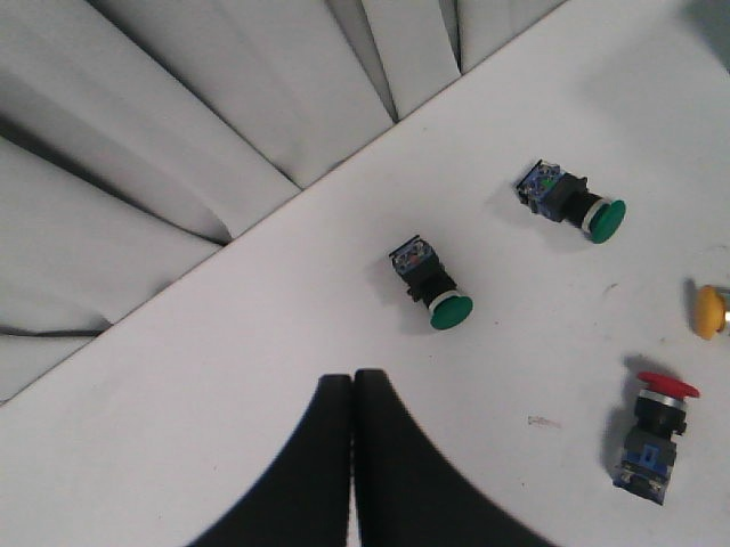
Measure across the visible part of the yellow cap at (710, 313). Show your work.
Actual span: about 3.6 cm
Edge pixels: (710, 286), (710, 339)
Apparent span = 339 - 286 = 53 px
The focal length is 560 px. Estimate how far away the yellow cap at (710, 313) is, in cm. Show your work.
Distance = focal length * actual span / apparent span = 560 * 3.6 / 53 = 38.0 cm
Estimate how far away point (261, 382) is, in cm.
50.3
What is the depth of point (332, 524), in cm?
6.7
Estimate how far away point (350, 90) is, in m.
0.48
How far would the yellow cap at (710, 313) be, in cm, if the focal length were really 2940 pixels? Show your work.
Distance = focal length * actual span / apparent span = 2940 * 3.6 / 53 = 199.7 cm
